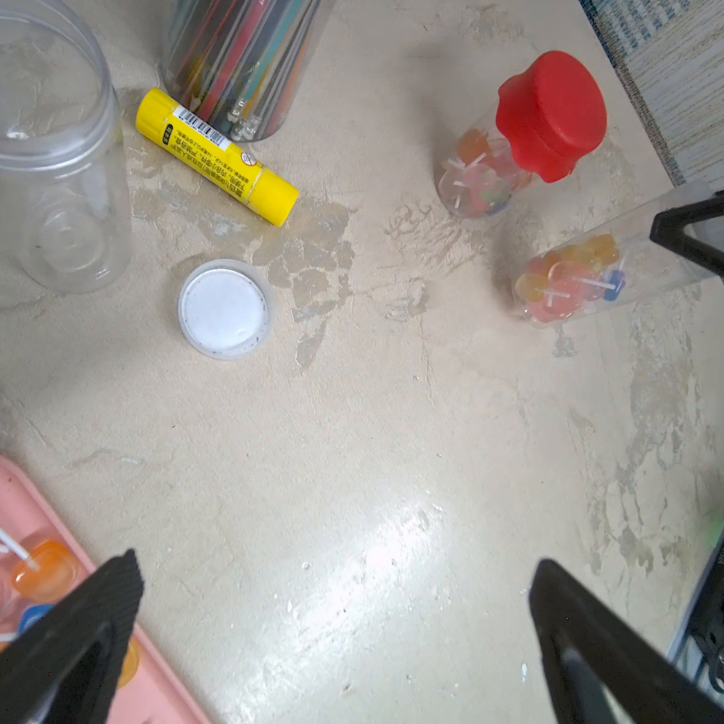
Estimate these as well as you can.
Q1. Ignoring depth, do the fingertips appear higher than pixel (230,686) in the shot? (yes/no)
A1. Yes.

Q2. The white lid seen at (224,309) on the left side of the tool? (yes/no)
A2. Yes.

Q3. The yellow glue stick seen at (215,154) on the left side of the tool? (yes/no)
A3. Yes.

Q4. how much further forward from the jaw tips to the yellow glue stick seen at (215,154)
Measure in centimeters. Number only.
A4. 19.1

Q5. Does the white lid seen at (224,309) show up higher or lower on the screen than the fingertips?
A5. Higher.

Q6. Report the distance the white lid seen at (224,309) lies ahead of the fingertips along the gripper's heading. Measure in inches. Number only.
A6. 6.4

